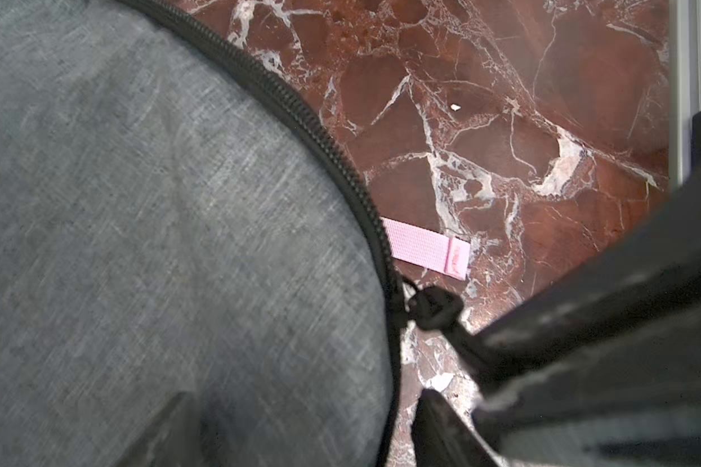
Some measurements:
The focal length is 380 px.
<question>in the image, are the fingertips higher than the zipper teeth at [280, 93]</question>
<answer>no</answer>
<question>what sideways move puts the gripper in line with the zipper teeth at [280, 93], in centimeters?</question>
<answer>0.7 left</answer>
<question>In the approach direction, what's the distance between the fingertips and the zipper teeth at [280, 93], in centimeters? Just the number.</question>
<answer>4.3</answer>
